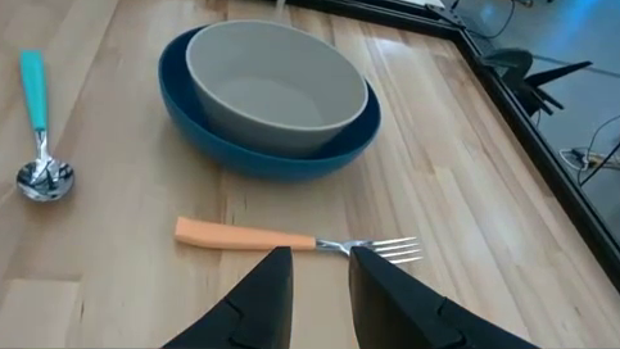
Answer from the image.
**Order the spot at (402,312) and the spot at (122,259) by distance to the camera: which is closest?
[A] the spot at (402,312)
[B] the spot at (122,259)**
A

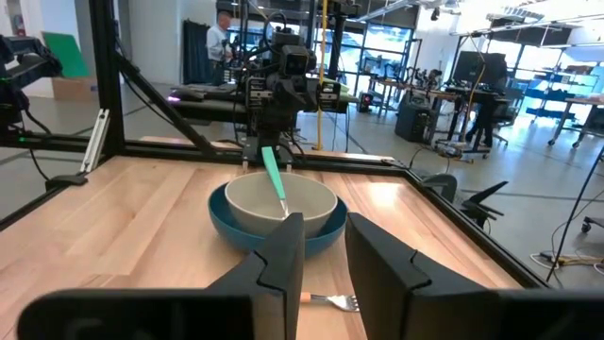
**Order the spot at (523,119) and the spot at (336,17) by distance to the camera: which is closest?
[A] the spot at (523,119)
[B] the spot at (336,17)**
B

